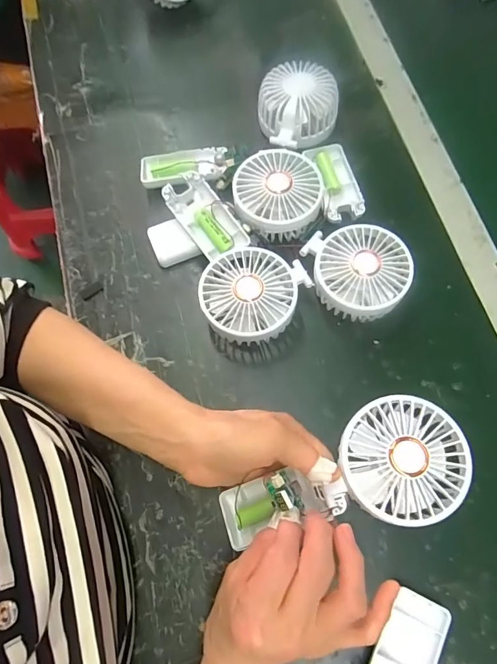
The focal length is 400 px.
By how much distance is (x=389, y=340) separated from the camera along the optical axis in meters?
0.381

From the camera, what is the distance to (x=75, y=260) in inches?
16.97

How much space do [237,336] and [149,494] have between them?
0.510 feet

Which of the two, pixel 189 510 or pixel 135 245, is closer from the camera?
pixel 189 510

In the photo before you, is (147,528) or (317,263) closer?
(147,528)

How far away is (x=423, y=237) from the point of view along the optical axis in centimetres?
42.6

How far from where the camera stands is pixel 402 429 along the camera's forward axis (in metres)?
0.269

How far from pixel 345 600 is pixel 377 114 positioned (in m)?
0.503

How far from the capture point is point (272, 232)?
0.411 meters

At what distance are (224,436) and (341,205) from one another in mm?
291

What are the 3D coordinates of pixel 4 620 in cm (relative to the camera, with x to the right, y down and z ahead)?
(-11.3, 13.5, 17.7)

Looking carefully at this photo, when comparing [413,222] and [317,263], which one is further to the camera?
[413,222]

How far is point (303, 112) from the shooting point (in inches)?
17.65

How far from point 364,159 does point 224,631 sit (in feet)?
1.559

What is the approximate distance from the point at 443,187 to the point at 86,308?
0.402m

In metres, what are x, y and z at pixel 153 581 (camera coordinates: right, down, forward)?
(-0.077, 0.203, 0.308)

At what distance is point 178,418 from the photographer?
0.266 meters

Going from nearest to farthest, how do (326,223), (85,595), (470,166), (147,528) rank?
(85,595) < (147,528) < (326,223) < (470,166)

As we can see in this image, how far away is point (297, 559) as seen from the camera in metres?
0.217

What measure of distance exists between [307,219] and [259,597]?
321 mm

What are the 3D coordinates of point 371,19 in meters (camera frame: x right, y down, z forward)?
(0.163, -0.402, 0.562)

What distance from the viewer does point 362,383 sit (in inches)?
14.14

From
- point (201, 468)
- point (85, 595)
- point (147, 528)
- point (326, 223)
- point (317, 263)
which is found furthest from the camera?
point (326, 223)
